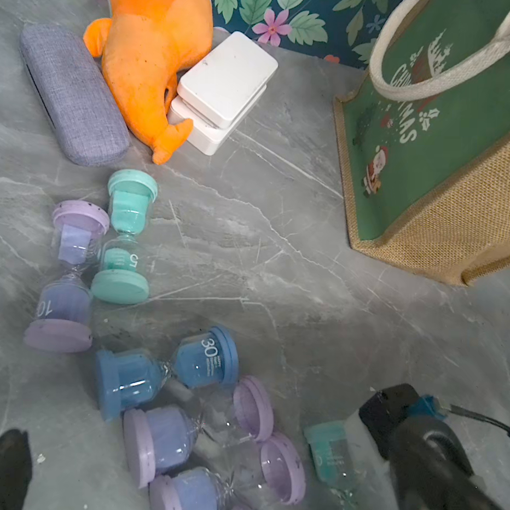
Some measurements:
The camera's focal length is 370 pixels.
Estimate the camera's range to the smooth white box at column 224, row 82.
0.39 m.
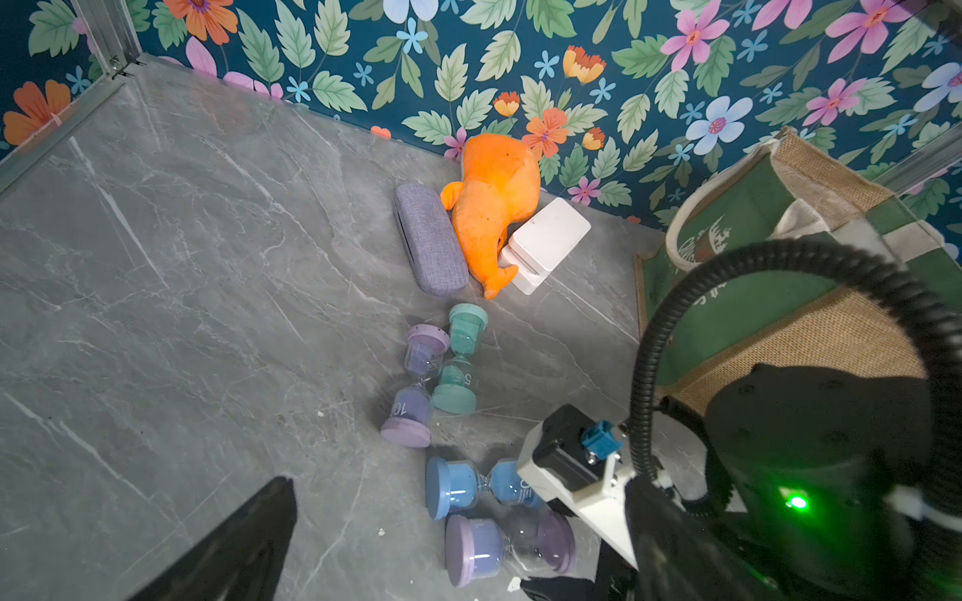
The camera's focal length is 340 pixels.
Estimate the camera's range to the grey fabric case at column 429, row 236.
0.39 m.
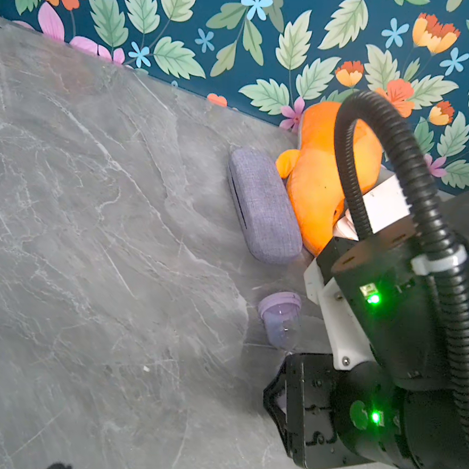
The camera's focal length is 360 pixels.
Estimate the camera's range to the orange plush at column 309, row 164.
0.43 m.
